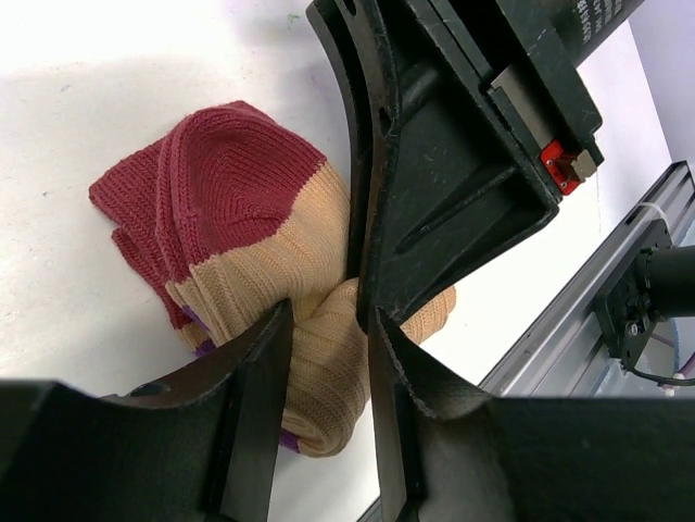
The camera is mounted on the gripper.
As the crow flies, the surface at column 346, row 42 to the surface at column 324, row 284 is 8.5 centimetres.
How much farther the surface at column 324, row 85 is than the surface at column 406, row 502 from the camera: 14.0 centimetres.
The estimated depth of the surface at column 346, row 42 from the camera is 14.5 centimetres.
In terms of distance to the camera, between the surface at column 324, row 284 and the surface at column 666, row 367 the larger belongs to the surface at column 666, row 367.
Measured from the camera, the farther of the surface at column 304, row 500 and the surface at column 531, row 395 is the surface at column 531, row 395.
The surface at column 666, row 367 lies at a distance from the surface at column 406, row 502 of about 46.3 centimetres.
